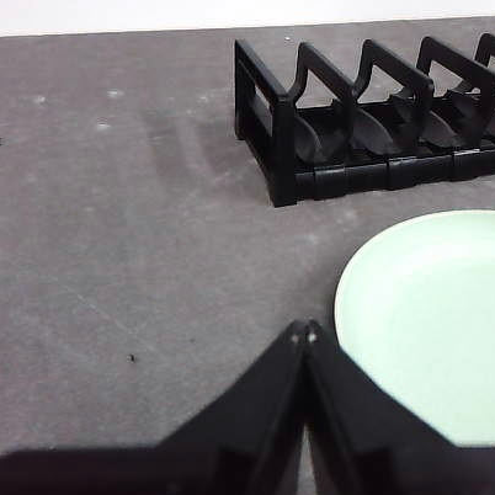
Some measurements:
Does the end effector need a leftward or rightward shift to align with the rack at (454, 115)?
right

Tool tip moves 0.8 m along its heading. Still short of the rack at (454, 115) afterwards? Return a boolean.
False

